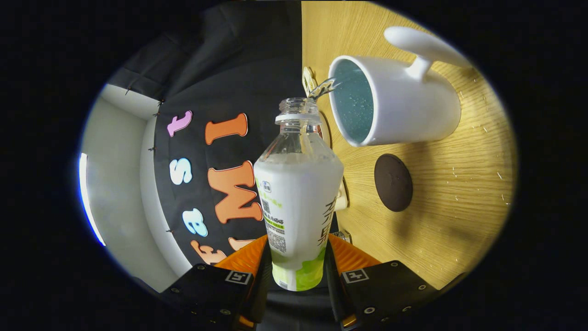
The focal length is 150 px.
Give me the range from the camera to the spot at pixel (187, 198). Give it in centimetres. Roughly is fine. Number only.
77

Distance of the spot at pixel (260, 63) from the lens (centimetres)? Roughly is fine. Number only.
78

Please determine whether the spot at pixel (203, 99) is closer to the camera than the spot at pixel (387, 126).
no

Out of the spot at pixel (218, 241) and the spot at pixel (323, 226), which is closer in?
spot at pixel (323, 226)

